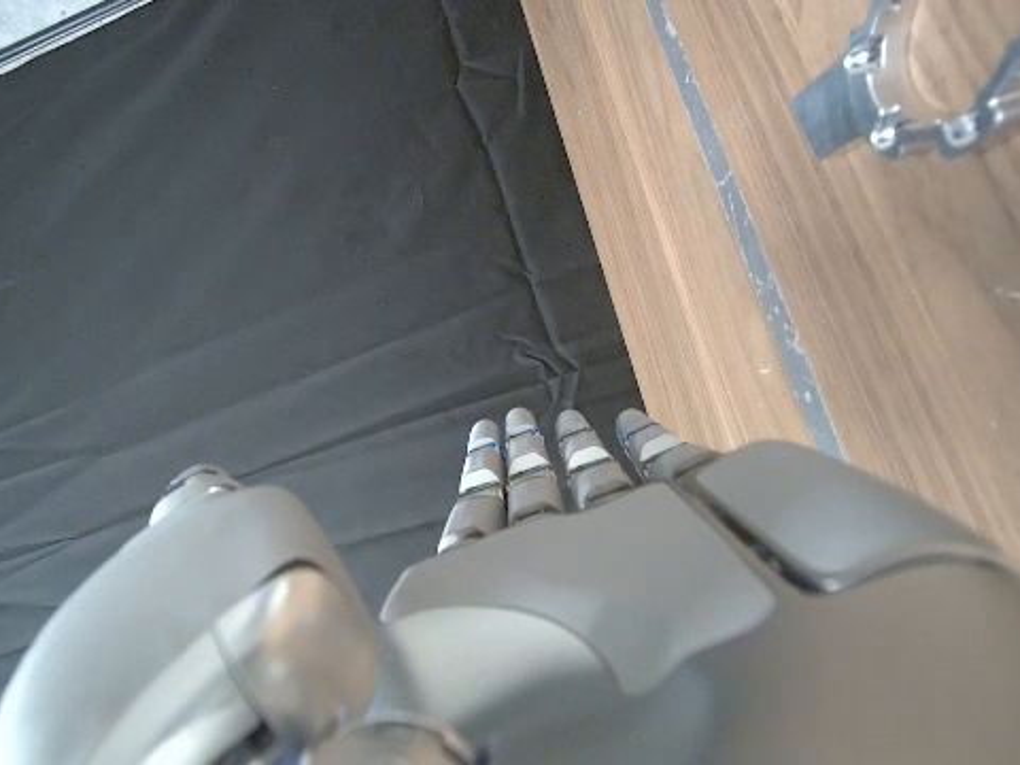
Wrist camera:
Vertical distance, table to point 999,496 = 0 mm.
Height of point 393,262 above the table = 230 mm.
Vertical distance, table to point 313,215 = 320 mm.
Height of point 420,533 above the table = 258 mm.
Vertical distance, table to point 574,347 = 52 mm.
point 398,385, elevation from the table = 251 mm.
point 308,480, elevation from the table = 373 mm.
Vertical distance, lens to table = 144 mm.
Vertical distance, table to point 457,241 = 149 mm.
